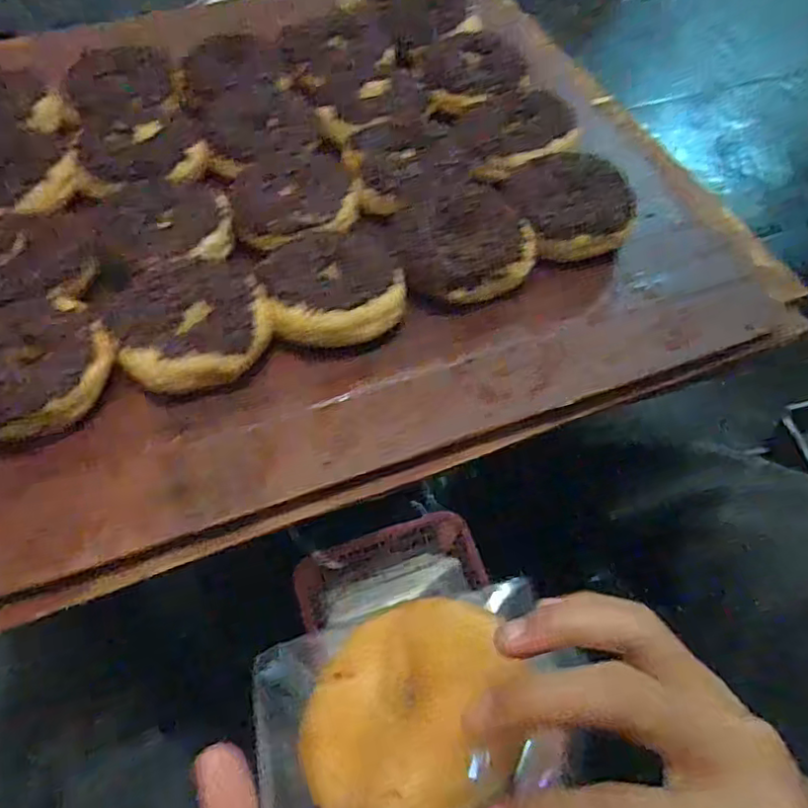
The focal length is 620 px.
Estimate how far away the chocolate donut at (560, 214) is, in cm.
43.9
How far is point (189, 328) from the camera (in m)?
0.374
